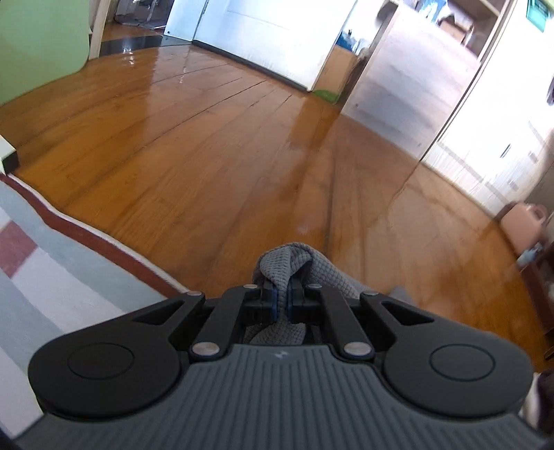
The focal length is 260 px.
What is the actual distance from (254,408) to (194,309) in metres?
0.047

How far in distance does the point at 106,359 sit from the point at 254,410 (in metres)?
0.040

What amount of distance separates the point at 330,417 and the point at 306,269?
10.3cm

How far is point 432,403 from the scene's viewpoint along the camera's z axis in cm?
3.9

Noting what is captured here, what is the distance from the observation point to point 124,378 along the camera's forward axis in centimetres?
4.5

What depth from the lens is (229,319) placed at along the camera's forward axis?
7.5 centimetres

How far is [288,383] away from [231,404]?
13 millimetres

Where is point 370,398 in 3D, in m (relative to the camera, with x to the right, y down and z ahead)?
(0.020, 0.038, 0.044)

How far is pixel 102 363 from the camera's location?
47mm

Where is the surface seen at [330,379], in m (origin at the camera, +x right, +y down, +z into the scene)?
(0.011, 0.035, 0.049)

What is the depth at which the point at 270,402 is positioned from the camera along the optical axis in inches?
1.73

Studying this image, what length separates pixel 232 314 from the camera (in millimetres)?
79

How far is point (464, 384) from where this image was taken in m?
0.040

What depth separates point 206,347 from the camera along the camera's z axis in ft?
0.193

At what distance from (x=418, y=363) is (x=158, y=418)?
61 millimetres

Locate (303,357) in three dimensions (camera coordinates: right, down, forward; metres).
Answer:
(0.006, 0.033, 0.056)

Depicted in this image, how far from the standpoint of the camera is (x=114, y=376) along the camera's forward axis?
0.148 feet
